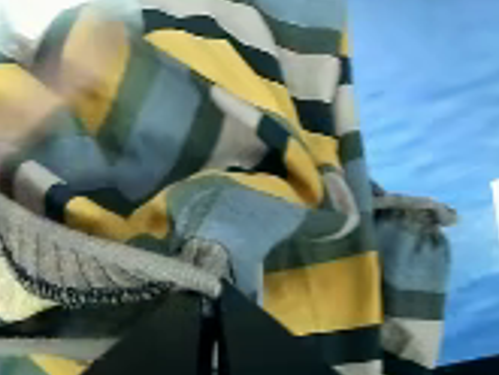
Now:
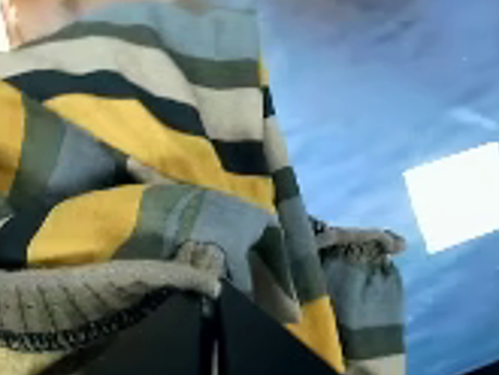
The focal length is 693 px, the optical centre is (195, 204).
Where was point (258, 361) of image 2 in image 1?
on the gripper
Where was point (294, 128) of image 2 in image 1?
[370, 98]
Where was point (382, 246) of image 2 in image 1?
[435, 216]
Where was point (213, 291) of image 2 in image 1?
moved
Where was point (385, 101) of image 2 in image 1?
[463, 83]
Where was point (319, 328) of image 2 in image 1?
[363, 279]
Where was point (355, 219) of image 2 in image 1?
[416, 191]
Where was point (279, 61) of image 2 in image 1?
[365, 34]
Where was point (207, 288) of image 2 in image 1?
moved
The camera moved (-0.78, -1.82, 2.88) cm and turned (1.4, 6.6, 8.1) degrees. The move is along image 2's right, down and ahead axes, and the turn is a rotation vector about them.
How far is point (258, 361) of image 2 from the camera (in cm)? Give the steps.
In image 1: it moves with the camera, so can't triangulate
Depth by eye ≈ 11.6 cm
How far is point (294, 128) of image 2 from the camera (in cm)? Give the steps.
In image 1: (370, 98)
Lens distortion: small
With the camera's turn undone = (370, 98) rotated by (-1.4, -6.6, -8.1) degrees = (272, 100)
Disparity in y = 100 - 128 = -28 px
Pixels from centre = 100 - 204 = -104 px
Depth = (focal length * move down - pixels from centre * move ahead) / disparity = (693 * (-1.82) - (-104) * 2.88) / (-28) = (-1261.26 - (-299.52)) / (-28) = -961.74 / (-28) = 34.3 cm
